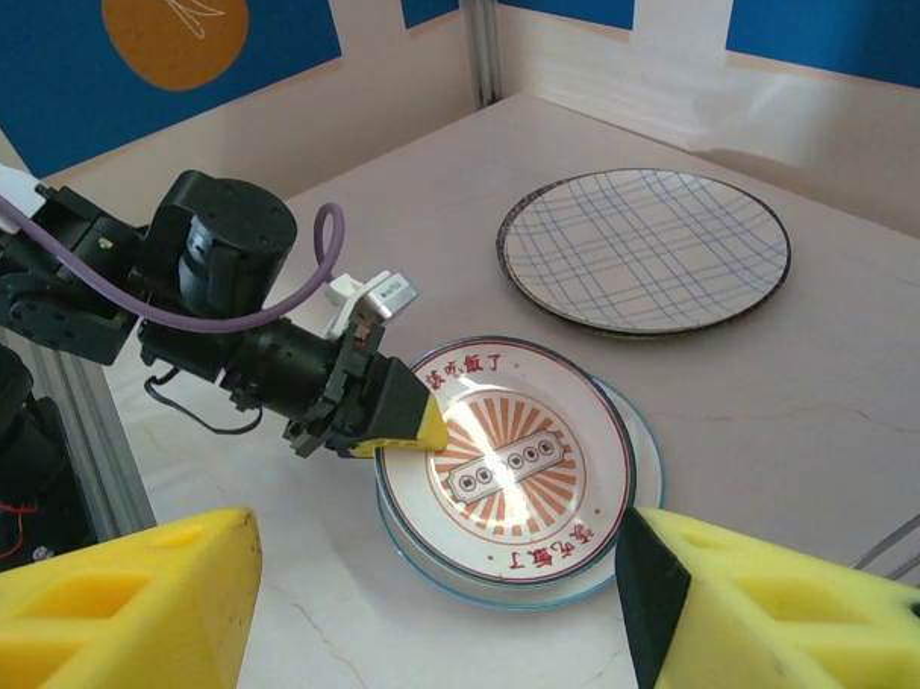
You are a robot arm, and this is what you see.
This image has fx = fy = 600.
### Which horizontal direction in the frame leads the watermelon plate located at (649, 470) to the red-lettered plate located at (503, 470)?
left

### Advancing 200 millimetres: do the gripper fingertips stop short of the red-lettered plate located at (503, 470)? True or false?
true

